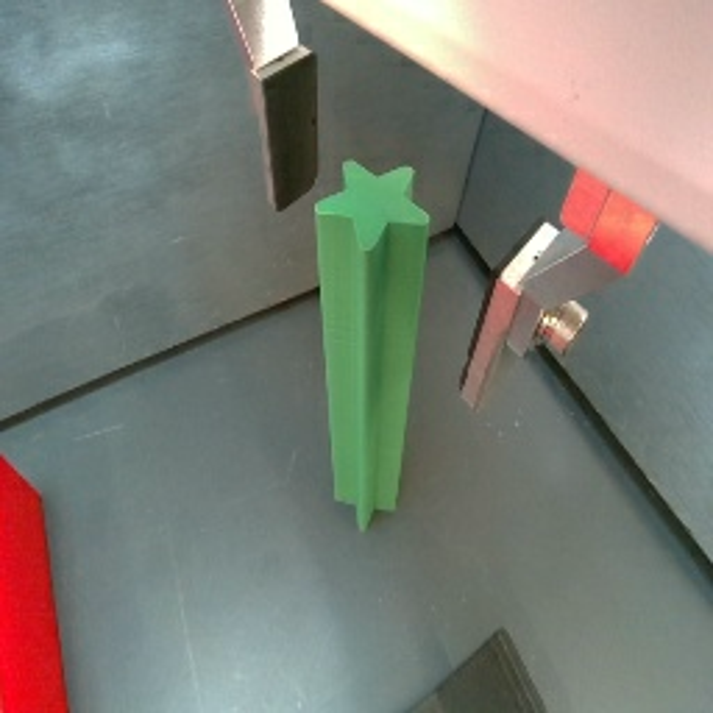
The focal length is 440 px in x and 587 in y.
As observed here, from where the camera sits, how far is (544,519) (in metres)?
0.24

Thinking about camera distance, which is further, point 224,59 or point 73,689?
point 224,59

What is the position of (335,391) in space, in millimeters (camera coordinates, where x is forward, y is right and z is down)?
(184, -5, 10)

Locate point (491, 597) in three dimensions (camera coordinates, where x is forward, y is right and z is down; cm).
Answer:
(22.1, 7.3, 9.1)

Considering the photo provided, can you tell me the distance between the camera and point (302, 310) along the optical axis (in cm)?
31.9

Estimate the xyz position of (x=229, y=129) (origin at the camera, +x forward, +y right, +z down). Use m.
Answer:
(0.291, -0.079, -0.116)

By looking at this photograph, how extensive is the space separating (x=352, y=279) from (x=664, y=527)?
0.21 metres

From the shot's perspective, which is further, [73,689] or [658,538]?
[658,538]

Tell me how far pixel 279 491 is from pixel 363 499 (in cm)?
5.8

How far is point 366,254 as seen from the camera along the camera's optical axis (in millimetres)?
123

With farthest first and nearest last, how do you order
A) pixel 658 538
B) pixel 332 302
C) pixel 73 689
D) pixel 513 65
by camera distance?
pixel 658 538 → pixel 73 689 → pixel 332 302 → pixel 513 65

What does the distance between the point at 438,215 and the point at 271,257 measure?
0.13 metres

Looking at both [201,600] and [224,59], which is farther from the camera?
[224,59]

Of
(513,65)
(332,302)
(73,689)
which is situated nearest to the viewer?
(513,65)

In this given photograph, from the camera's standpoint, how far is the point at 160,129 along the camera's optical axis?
10.98 inches

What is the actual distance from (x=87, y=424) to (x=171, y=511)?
7.8 centimetres

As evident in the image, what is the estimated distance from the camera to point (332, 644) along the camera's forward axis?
0.694ft

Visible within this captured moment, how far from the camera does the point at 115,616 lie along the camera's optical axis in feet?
0.72

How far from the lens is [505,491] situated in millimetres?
249

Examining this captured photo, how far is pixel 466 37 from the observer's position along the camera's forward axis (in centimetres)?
7.5

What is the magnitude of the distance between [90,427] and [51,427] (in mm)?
25

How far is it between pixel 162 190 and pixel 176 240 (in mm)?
25

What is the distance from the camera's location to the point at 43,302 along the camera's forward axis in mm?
268
